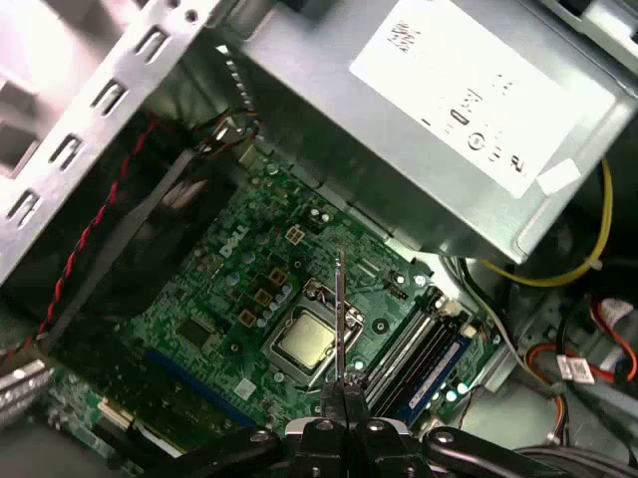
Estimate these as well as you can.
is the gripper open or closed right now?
it looks closed
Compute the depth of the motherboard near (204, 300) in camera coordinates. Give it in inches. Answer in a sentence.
The z-distance from the camera to the motherboard near (204, 300) is 11.2 in.
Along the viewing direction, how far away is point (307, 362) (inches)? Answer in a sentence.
The camera's distance to point (307, 362) comes out to 11.1 in.
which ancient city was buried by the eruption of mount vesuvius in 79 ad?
pompeii was buried by that eruption, along with nearby herculaneum.
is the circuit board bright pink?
no, the circuit board is green.
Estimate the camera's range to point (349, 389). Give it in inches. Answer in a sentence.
The picture puts point (349, 389) at a depth of 6.1 in.
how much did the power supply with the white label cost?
i can't tell what it cost from a photo.
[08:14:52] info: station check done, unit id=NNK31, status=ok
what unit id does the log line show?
the unit id in the log is NNK31.
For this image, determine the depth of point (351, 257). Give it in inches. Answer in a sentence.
Judging by eye, point (351, 257) is 11.3 in from the camera.
